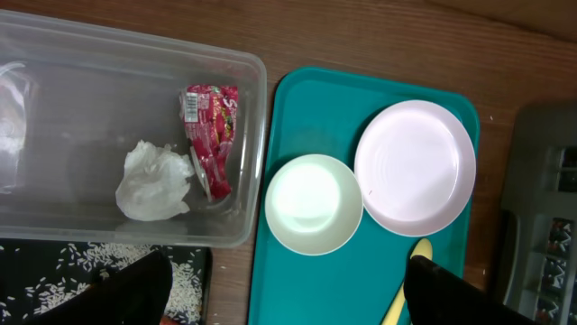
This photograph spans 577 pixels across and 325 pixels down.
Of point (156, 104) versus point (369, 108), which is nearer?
point (156, 104)

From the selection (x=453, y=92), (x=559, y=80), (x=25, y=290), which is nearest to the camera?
(x=25, y=290)

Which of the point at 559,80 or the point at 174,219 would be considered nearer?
the point at 174,219

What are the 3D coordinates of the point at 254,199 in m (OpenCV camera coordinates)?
(-0.033, 0.034, 0.283)

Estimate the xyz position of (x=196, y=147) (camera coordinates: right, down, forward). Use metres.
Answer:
(-0.106, -0.018, 0.334)

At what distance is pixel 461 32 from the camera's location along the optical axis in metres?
0.442

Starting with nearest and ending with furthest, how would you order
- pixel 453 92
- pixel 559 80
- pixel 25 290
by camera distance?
pixel 25 290 < pixel 453 92 < pixel 559 80

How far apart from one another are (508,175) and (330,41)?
34.3 centimetres

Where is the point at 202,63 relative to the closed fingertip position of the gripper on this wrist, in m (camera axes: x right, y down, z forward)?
(-0.090, -0.138, 0.212)

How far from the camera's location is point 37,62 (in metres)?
0.336

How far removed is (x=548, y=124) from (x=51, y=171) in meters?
0.653

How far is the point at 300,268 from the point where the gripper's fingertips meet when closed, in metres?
0.319

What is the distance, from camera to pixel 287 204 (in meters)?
0.387

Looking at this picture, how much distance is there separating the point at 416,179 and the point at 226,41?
323 mm

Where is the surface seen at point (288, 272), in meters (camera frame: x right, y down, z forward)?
(0.000, 0.146, 0.393)

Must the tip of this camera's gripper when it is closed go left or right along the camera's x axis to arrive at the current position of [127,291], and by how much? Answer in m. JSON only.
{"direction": "left", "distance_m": 0.038}

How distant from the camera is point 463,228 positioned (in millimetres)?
426

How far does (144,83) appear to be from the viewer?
0.357 m

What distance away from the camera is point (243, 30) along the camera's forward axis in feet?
1.248

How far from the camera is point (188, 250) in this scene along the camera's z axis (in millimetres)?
365

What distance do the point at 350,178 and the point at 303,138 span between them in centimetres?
8.1

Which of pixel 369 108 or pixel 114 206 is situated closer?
pixel 114 206

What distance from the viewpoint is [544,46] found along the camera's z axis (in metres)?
0.469

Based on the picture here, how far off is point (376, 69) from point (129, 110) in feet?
1.087

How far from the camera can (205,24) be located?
0.371 m

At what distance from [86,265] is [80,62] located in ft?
0.794

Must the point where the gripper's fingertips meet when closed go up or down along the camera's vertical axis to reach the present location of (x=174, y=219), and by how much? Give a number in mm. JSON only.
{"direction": "down", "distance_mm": 33}
